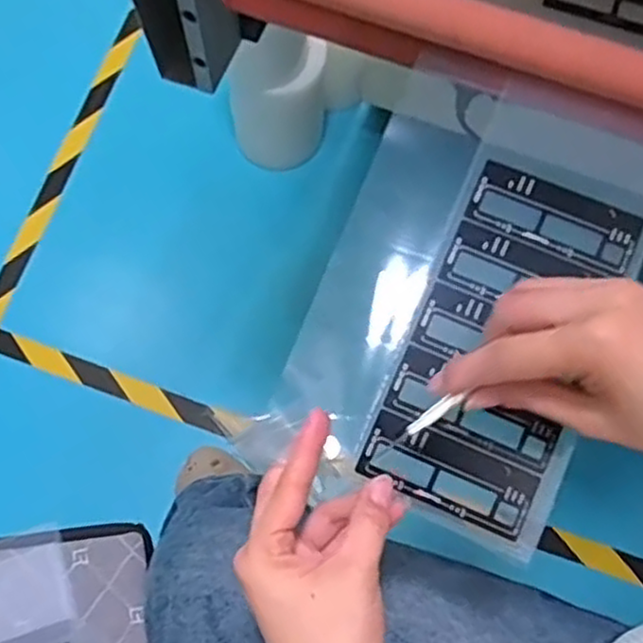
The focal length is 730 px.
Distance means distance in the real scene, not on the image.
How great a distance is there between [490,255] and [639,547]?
807 millimetres

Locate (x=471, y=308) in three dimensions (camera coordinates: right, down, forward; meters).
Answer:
(0.077, -0.006, 0.384)

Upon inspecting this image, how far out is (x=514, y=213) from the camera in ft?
1.294

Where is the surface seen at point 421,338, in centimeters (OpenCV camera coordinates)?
(5.1, 0.9, 38.0)

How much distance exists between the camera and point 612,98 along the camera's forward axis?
402mm

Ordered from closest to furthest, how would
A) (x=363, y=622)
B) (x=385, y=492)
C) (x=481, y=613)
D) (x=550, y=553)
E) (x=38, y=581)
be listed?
(x=363, y=622), (x=385, y=492), (x=481, y=613), (x=38, y=581), (x=550, y=553)

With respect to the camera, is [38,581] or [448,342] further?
[38,581]

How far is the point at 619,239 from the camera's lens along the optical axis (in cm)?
39.0

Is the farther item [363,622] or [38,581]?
[38,581]

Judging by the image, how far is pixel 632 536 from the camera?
102.4 cm

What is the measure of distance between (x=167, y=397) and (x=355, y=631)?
83.7cm

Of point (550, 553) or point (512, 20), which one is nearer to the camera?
point (512, 20)

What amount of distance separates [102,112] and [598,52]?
3.247 feet

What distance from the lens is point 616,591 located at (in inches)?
39.77

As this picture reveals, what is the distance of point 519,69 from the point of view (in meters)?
0.407

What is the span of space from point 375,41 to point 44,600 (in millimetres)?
495

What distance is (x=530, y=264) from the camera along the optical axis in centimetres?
38.8

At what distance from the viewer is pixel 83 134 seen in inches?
48.18

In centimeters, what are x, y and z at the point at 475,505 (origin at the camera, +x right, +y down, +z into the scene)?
(7.7, 9.3, 36.4)

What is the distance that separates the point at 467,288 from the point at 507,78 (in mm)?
119

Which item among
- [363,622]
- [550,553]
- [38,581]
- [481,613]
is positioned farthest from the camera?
[550,553]

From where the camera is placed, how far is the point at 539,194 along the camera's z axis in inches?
15.64

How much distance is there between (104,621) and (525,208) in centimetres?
45.7
